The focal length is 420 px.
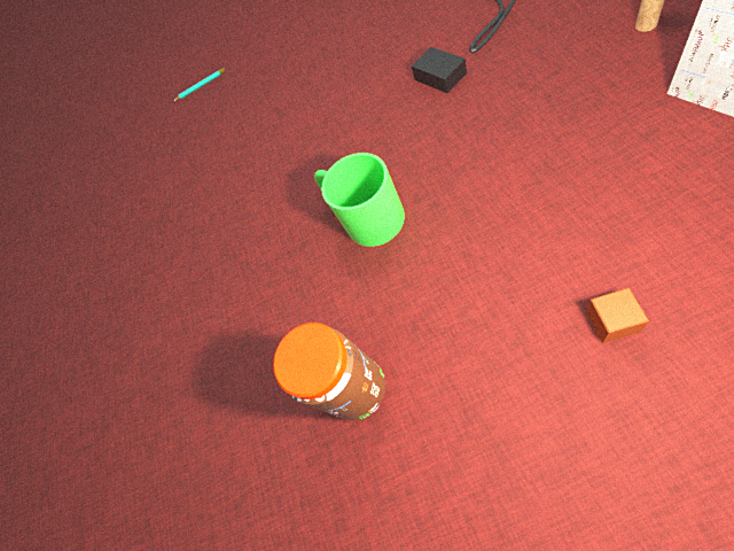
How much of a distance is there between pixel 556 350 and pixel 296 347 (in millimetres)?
243

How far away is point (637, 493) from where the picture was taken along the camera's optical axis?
33.1cm

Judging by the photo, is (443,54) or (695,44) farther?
(443,54)

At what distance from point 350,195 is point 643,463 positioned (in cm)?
39.6

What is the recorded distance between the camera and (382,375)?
422 millimetres

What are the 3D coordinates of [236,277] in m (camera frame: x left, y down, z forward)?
(0.173, 0.002, 0.555)

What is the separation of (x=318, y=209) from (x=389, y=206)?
133mm

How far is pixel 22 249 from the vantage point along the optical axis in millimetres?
734

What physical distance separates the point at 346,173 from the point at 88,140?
0.638m

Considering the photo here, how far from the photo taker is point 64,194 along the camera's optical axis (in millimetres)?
768

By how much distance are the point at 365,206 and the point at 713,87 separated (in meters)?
0.379

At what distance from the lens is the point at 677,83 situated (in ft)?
1.495

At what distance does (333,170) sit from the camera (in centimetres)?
47.6

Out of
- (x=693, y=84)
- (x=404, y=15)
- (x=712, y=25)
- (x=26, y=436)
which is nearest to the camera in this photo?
(x=712, y=25)

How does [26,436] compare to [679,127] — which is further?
[26,436]

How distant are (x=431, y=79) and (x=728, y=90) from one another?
329mm

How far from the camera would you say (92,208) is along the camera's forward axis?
723mm

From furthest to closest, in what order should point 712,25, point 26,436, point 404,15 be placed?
point 404,15 > point 26,436 > point 712,25

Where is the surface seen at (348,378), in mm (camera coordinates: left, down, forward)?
(15, 82, 335)

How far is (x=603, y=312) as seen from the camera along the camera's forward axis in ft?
1.195

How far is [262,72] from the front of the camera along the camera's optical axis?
74.0 centimetres

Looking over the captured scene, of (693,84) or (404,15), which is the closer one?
(693,84)

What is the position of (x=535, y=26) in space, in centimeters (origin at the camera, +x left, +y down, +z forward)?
(-23.4, -34.6, 58.2)
